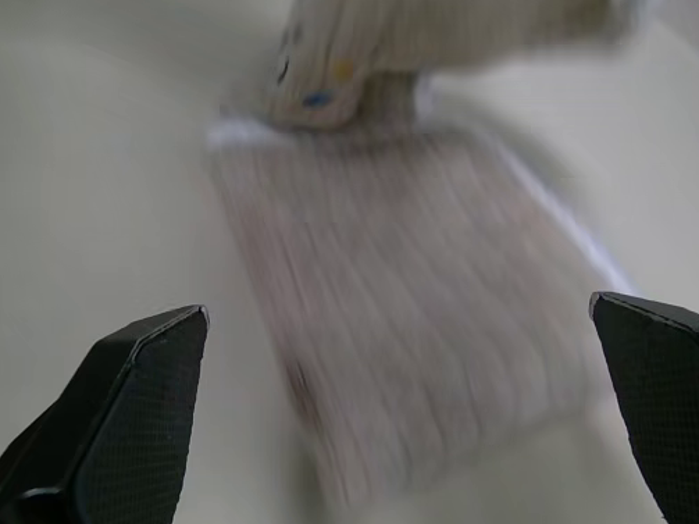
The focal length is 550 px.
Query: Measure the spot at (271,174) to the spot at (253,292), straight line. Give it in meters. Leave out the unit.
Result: 0.06
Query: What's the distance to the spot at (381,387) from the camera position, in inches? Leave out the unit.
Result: 7
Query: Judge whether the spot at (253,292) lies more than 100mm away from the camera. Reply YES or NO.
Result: YES.
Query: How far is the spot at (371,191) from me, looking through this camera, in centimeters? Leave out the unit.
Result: 24
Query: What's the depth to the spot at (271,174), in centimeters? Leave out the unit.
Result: 23
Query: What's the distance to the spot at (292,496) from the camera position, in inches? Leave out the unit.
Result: 6
